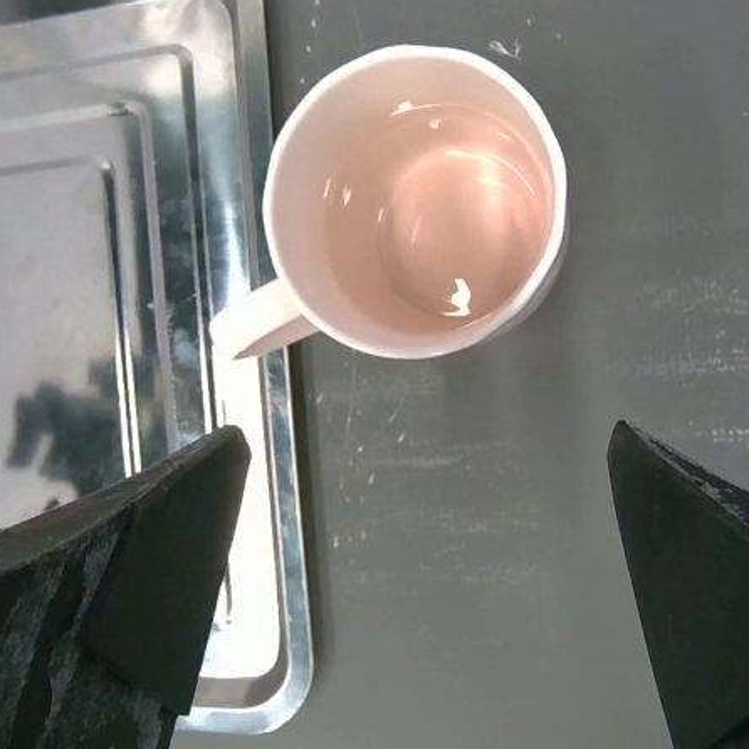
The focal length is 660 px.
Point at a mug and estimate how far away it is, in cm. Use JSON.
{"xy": [417, 220], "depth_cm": 27.0}
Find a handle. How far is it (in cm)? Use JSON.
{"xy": [264, 321], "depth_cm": 20.5}
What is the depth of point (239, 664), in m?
0.30
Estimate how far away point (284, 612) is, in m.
0.29
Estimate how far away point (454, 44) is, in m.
0.27
